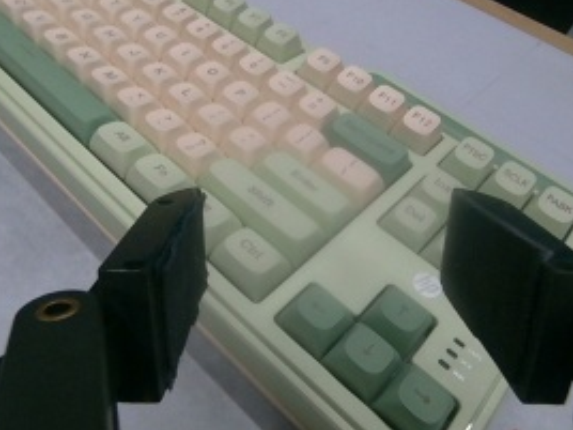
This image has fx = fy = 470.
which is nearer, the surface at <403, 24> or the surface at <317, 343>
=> The surface at <317, 343>.
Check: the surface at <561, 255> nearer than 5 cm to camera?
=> Nope.
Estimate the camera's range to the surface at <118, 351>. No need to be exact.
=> Approx. 7 cm.
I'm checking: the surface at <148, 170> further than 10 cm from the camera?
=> Yep.
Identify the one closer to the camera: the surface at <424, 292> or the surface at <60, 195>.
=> The surface at <424, 292>.
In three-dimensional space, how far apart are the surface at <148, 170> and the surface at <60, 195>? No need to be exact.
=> Approx. 5 cm.
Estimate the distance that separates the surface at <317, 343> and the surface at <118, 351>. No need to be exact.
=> Approx. 8 cm.
